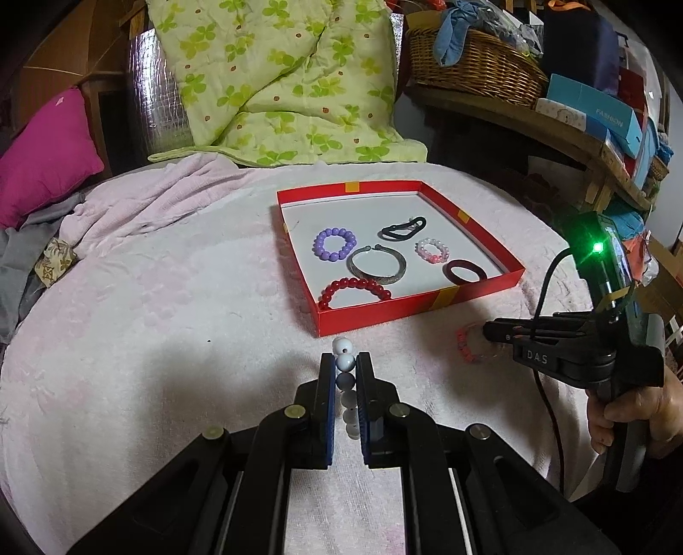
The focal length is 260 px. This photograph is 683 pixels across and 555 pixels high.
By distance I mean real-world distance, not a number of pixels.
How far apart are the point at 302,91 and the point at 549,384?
3.092 ft

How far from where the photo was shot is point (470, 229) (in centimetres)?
35.4

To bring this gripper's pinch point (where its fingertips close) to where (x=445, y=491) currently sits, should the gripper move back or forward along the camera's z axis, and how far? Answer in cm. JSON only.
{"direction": "back", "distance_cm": 8.8}

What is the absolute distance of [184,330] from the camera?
22.4cm

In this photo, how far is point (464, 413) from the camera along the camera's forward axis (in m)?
0.176

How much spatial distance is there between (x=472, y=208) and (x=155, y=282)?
546 millimetres

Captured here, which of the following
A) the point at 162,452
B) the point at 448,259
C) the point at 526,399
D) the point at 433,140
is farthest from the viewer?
the point at 433,140

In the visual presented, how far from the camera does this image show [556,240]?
1.357 ft

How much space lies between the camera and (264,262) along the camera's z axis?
30.1 centimetres

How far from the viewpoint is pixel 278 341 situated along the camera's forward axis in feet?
0.739

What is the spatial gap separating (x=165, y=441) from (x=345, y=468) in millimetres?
140

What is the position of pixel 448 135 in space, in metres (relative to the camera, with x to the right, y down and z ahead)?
(0.482, -0.707, 0.954)

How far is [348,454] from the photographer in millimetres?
157

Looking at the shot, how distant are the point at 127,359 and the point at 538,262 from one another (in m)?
0.567

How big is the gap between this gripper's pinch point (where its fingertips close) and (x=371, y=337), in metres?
0.102

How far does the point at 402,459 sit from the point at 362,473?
0.112 meters

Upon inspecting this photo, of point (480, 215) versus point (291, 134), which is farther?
point (291, 134)

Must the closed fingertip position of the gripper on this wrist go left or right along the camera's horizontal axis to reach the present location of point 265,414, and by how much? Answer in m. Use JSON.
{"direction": "left", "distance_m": 0.057}

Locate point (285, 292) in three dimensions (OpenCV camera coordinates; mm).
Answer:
(-58, -1, 269)

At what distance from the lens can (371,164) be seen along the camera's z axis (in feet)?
2.019

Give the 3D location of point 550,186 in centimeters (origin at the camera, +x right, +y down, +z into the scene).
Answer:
(70.8, -36.1, 62.0)

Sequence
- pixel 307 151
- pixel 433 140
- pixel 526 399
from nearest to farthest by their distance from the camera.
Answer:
pixel 526 399, pixel 307 151, pixel 433 140

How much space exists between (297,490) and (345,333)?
13.8cm

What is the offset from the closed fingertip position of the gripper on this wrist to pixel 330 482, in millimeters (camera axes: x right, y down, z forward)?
(-7, 92, 12)

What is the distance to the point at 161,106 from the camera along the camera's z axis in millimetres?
584

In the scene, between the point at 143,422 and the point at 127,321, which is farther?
the point at 127,321

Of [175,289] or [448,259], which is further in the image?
[448,259]
